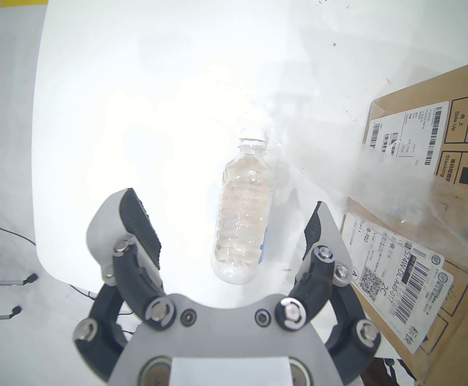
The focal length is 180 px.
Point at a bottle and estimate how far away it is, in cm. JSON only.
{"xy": [247, 177], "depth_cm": 18.0}
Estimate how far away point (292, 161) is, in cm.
23.1
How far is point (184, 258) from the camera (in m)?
0.275
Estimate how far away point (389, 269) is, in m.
0.156
